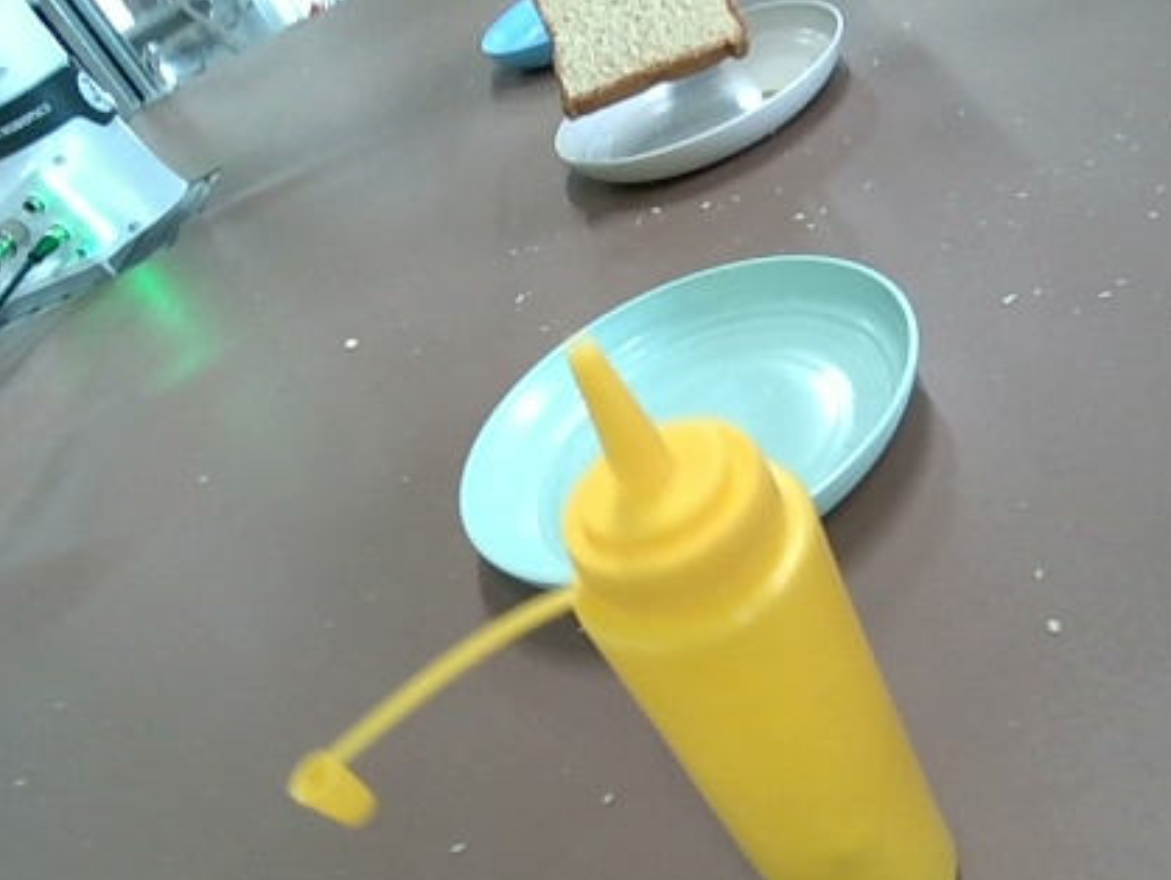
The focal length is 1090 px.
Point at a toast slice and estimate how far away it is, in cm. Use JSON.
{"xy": [640, 9], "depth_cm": 65.9}
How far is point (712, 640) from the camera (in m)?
0.184
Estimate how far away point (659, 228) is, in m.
0.620
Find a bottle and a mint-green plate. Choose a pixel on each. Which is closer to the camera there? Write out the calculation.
Bottle: pixel (712, 603), depth ≈ 18.1 cm
Mint-green plate: pixel (788, 346), depth ≈ 47.3 cm
Compare the depths: 18.1 < 47.3
Closer: bottle
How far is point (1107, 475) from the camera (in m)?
0.358
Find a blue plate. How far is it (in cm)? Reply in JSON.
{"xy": [514, 43], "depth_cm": 94.5}
